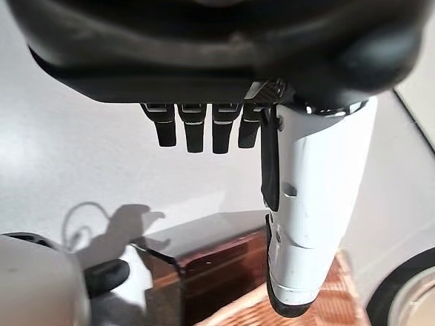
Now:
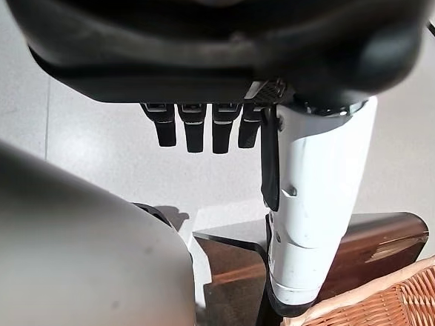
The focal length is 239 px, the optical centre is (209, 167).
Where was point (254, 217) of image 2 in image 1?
[194, 218]
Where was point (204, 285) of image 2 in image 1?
[146, 290]
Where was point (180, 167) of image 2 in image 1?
[115, 174]
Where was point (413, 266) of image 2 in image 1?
hidden
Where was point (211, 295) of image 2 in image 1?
[152, 300]
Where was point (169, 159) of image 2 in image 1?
[102, 166]
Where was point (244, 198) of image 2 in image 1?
[183, 200]
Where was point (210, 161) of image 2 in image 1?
[148, 165]
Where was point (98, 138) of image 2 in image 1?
[16, 148]
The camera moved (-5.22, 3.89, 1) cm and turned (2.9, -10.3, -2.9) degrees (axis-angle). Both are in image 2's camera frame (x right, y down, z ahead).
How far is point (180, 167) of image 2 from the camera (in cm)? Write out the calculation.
Same point in image 1: (115, 174)
Lens distortion: small
With the camera's turn undone = (115, 174) rotated by (-2.9, 10.3, 2.9) degrees = (161, 182)
Disparity in x = 161 - 180 = -19 px
Pixels from centre = 161 - 209 = -48 px
Depth = (focal length × move right - pixels from centre × move ahead) / disparity = (239 × (-5.22) - (-48) × 1) / (-19) = (-1247.58 - (-48)) / (-19) = -1199.58 / (-19) = 63.1 cm
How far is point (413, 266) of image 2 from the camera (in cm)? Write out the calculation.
Same point in image 1: hidden, so can't triangulate
Depth by eye ≈ 28.9 cm
